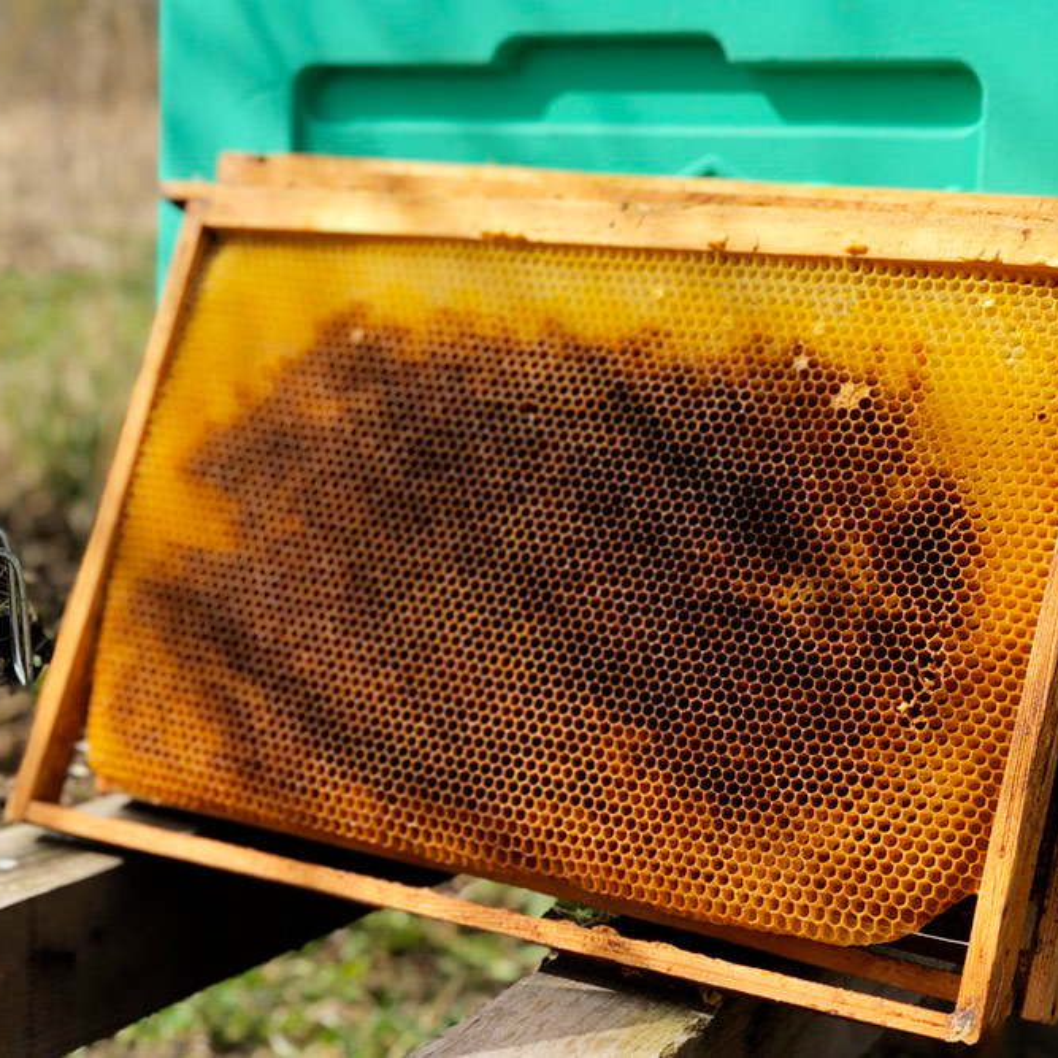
How long is it, the wooden frame bottom bar at pixel (x=502, y=920)?
[1] 36.7cm [2] 79.8cm
Answer: [1]
i need the depth for the wooden frame bottom bar at pixel (x=502, y=920)
[1] 173.4cm [2] 329.2cm [3] 91.3cm [4] 625.0cm
Answer: [3]
